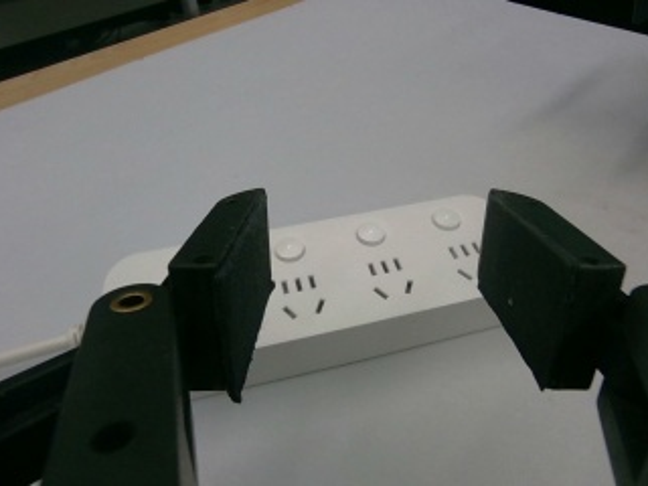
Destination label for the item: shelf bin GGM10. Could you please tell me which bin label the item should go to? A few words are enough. Shelf bin GGM10
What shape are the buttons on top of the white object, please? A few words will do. Round, like small discs
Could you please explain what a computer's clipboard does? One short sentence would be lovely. It temporarily holds copied or cut content so that it can be pasted elsewhere.
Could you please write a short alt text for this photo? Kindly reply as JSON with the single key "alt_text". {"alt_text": "Two dark gripper fingers held open in front of a white object on a pale tabletop."}
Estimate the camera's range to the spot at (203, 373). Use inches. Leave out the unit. 3.3
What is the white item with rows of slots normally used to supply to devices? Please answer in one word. Electricity
